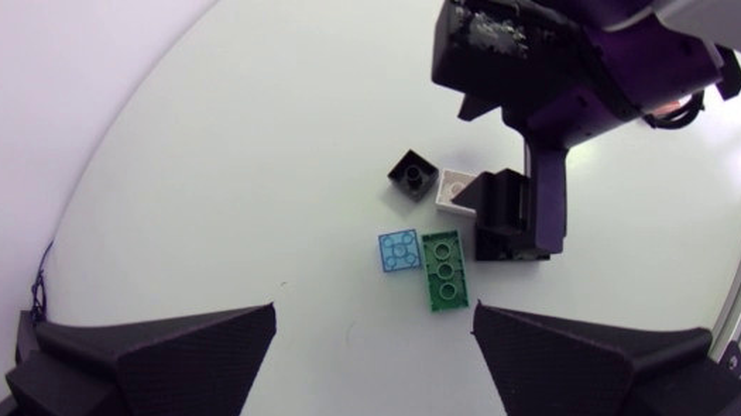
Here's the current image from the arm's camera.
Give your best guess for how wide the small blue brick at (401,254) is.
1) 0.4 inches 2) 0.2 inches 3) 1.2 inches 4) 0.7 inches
3) 1.2 inches
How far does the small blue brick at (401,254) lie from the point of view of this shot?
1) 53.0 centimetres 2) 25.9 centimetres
2) 25.9 centimetres
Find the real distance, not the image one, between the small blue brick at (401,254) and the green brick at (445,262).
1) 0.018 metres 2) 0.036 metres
2) 0.036 metres
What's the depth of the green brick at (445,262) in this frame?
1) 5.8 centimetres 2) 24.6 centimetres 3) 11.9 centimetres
2) 24.6 centimetres
